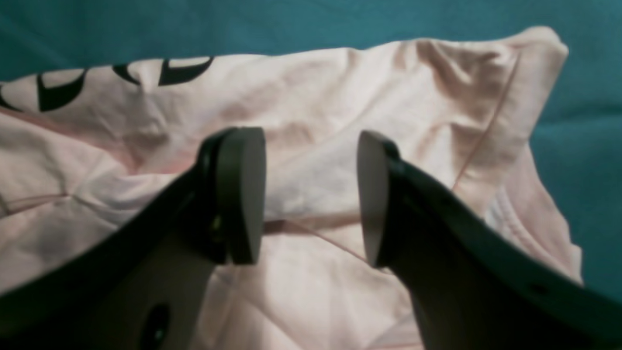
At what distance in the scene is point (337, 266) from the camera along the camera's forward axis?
0.552 ft

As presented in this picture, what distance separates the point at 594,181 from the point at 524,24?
109 mm

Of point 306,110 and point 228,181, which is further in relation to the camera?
point 306,110

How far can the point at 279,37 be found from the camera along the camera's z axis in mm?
197

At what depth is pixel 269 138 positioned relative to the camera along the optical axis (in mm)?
175

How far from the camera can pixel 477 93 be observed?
0.526 ft

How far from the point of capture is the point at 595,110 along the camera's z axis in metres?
0.204

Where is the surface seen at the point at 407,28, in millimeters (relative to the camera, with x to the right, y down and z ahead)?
(62, -93, 203)

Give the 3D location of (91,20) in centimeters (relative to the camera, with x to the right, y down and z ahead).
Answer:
(-13.8, -9.7, 19.7)

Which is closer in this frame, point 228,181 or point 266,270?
point 228,181

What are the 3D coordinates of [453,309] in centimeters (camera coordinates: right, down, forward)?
(3.0, 2.8, 6.9)

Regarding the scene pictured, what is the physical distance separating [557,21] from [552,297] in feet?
0.774

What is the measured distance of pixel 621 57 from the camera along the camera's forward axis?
0.209 m

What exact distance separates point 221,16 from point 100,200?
128 mm

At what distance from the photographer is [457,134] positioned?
0.164m

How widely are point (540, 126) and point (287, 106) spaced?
15.8 centimetres

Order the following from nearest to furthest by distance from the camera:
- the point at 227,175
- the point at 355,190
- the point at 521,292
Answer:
the point at 521,292
the point at 227,175
the point at 355,190

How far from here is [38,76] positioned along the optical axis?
17.1 cm

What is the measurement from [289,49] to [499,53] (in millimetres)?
115

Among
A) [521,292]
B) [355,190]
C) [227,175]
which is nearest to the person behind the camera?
[521,292]

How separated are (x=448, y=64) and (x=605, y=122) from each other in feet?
0.407

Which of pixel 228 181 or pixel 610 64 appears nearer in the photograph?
pixel 228 181

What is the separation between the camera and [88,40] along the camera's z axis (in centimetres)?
19.5
